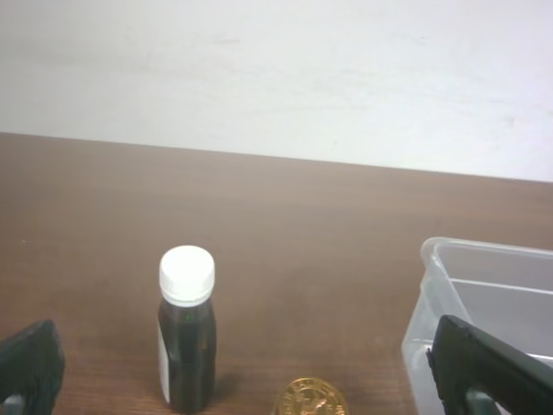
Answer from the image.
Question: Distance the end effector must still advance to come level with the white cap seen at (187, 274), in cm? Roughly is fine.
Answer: 9 cm

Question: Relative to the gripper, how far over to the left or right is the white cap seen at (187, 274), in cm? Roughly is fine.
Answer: left: 3 cm

